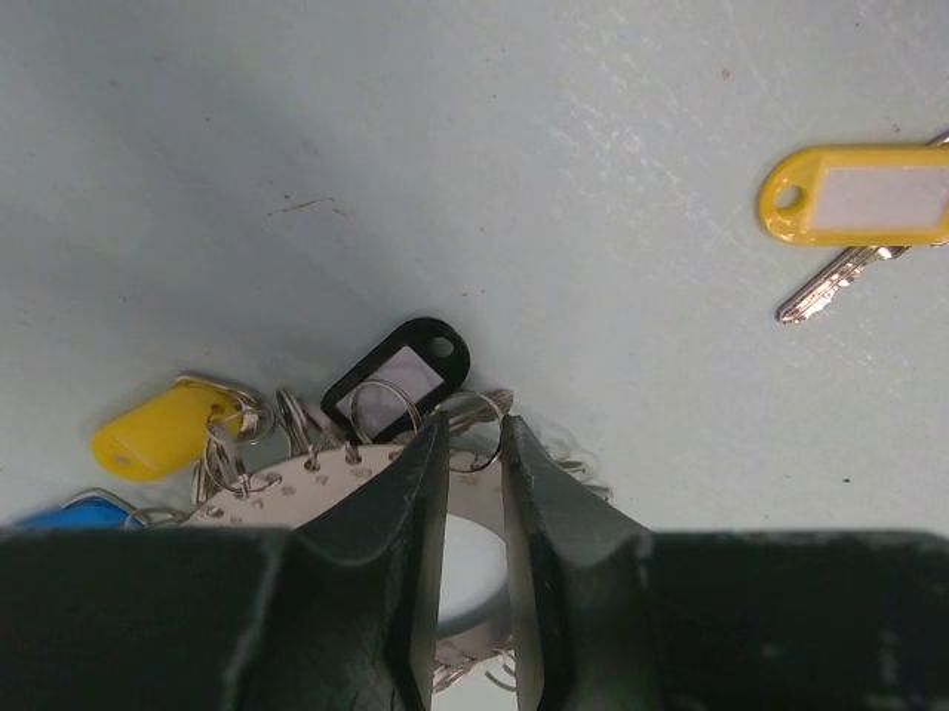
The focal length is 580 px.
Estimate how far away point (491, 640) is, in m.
0.226
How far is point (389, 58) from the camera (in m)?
0.115
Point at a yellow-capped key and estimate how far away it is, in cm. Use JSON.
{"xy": [828, 196], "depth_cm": 13.0}
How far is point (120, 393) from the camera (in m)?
0.159
